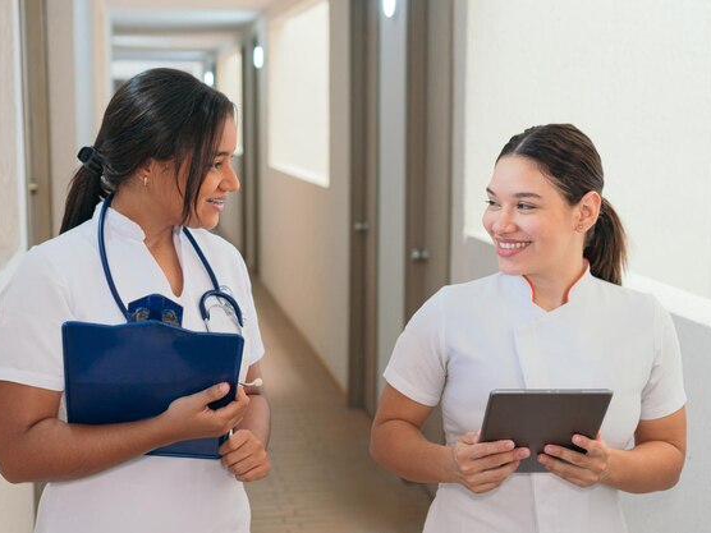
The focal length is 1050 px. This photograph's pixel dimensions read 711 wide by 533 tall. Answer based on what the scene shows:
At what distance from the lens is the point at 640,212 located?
4.11 metres

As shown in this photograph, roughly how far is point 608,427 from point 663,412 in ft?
0.41

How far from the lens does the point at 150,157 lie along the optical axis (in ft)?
5.74

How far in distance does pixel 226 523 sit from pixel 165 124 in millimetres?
697

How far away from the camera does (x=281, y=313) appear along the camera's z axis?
10135 millimetres

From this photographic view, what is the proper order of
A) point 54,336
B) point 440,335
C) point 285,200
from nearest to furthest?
point 54,336 → point 440,335 → point 285,200

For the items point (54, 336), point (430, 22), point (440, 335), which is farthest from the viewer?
point (430, 22)

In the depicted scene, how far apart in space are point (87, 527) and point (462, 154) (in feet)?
9.23

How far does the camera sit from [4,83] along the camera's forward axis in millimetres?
3235

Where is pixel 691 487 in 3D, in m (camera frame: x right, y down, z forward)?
(0.86, 0.57, 2.69)

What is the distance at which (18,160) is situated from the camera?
3.45 m

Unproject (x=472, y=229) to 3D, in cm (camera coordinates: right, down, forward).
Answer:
(47, -15, 423)

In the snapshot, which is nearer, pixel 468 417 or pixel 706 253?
pixel 468 417

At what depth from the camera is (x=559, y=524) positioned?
1880mm

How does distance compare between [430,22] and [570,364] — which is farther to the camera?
[430,22]

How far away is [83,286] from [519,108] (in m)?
2.82

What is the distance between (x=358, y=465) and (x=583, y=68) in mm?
2407

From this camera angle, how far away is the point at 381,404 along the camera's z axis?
2.04m

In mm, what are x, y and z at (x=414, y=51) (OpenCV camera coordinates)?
(297, -1075, 5233)

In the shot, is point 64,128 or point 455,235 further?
point 64,128

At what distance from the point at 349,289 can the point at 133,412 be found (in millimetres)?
5046

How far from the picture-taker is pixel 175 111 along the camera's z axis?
1.75 m

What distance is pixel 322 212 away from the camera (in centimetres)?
793
